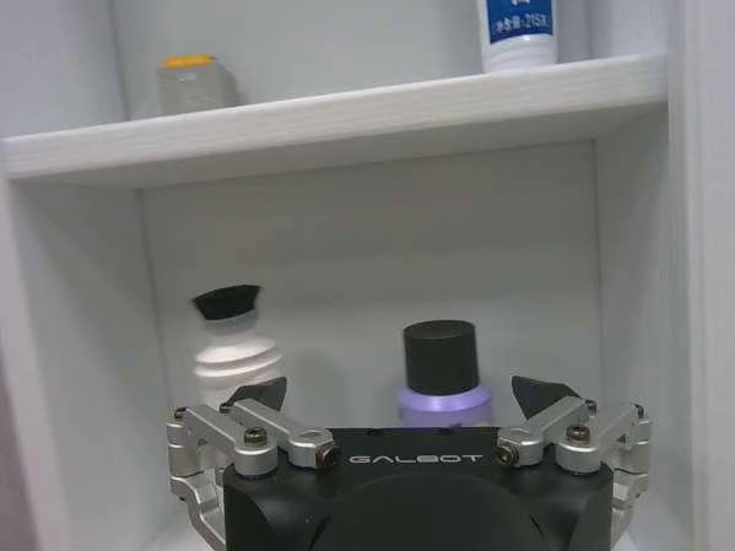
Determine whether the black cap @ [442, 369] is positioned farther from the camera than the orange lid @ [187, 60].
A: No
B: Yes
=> A
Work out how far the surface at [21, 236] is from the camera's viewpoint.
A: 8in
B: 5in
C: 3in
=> A
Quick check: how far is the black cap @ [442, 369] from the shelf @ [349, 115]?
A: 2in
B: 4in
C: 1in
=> B
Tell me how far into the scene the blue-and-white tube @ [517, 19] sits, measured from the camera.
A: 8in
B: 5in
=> A
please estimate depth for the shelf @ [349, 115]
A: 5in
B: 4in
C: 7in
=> C
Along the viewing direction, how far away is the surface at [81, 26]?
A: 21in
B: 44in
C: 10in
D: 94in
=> C
